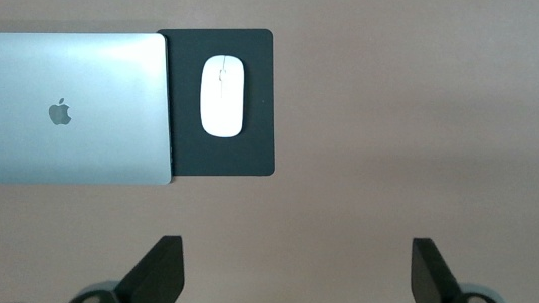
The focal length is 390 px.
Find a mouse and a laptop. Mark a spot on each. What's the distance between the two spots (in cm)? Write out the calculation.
Mouse: pixel (223, 71), depth ≈ 53.3 cm
Laptop: pixel (82, 100), depth ≈ 53.8 cm
Difference in the image plane ≈ 20.2 cm
Depth difference = 53.8 − 53.3 = 0.5 cm
Straight-line distance = √(difference in the image plane² + depth difference²) = √(20.2² + 0.5²) = 20.2 cm
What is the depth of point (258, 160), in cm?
55.9
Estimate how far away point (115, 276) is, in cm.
57.5
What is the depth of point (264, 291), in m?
0.582
